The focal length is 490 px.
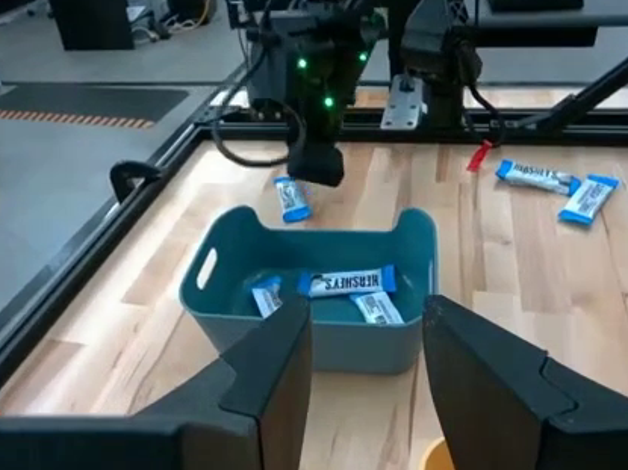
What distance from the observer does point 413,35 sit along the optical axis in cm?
59.8

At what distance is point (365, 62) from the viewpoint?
497 millimetres

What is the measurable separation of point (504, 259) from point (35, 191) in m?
2.484

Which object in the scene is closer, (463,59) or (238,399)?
(238,399)

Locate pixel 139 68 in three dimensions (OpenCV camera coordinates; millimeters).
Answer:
(-1261, -1209, 3552)

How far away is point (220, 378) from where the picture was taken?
6.9 centimetres

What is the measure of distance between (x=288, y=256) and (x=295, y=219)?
0.088 meters

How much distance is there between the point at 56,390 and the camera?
0.429 metres

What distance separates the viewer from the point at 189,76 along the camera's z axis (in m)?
3.344

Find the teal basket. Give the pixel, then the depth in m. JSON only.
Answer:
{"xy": [357, 349], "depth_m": 0.371}

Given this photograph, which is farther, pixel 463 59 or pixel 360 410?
pixel 463 59

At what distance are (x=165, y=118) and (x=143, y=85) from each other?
0.621 meters

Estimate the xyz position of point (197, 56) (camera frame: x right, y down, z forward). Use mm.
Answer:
(-862, -1323, 3622)

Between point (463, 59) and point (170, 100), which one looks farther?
point (170, 100)

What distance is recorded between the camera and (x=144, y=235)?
0.590 metres

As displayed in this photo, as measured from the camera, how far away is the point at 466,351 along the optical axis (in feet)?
0.263

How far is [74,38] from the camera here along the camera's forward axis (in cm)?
389.4

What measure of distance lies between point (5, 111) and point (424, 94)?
3456 millimetres
